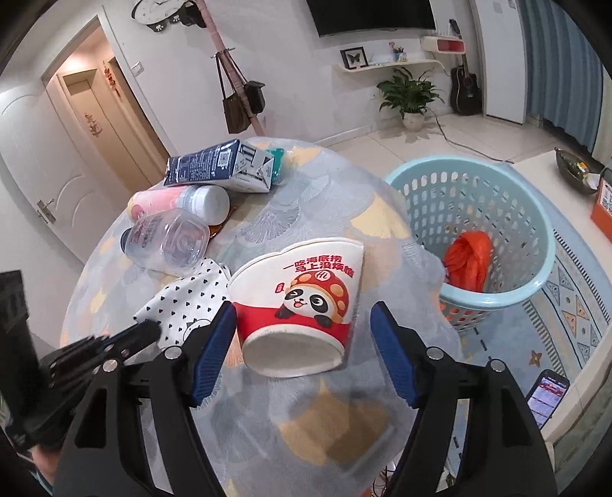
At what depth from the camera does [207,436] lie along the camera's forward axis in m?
0.105

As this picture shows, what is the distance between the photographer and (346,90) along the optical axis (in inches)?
58.66

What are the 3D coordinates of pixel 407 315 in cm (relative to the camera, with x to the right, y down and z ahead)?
(5.9, 3.9, 12.4)

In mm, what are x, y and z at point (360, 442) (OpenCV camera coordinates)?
(27, 98, 87)

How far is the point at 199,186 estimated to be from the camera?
0.206 m

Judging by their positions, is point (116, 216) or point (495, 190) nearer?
point (495, 190)

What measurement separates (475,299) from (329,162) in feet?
0.677

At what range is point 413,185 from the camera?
350mm

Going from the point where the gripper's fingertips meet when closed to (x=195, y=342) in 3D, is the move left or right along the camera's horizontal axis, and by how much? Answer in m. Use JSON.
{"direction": "left", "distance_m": 0.045}

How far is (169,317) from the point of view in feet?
0.497

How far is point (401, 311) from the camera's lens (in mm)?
126

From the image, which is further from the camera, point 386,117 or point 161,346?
point 386,117

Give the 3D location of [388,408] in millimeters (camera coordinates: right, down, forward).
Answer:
(42, 82, 95)

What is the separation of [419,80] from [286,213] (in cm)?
215.5

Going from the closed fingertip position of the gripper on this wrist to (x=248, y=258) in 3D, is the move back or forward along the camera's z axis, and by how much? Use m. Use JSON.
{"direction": "forward", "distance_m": 0.062}

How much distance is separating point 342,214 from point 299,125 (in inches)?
67.67

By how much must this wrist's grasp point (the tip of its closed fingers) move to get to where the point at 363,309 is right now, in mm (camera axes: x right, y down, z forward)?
(33, -1, 4)

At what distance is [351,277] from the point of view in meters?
0.129

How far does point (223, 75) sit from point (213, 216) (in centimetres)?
144.1

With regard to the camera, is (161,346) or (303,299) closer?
(303,299)

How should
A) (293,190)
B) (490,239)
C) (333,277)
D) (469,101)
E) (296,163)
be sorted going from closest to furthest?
1. (333,277)
2. (293,190)
3. (296,163)
4. (490,239)
5. (469,101)

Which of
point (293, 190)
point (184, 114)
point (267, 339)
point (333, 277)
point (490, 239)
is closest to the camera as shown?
point (267, 339)

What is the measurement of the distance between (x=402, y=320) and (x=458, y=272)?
301 mm

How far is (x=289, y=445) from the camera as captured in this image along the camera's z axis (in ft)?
0.309

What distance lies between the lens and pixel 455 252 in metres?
0.358

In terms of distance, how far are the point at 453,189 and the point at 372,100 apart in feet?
5.479

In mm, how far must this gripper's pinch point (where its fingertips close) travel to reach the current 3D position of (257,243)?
91
